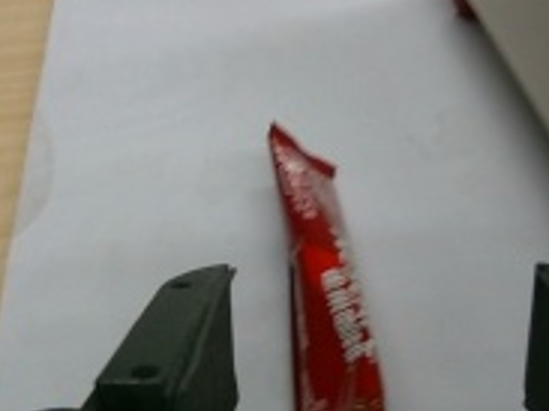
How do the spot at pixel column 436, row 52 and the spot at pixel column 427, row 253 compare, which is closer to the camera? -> spot at pixel column 427, row 253
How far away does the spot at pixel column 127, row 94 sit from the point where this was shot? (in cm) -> 22.7
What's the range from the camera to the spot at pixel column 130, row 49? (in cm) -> 24.4
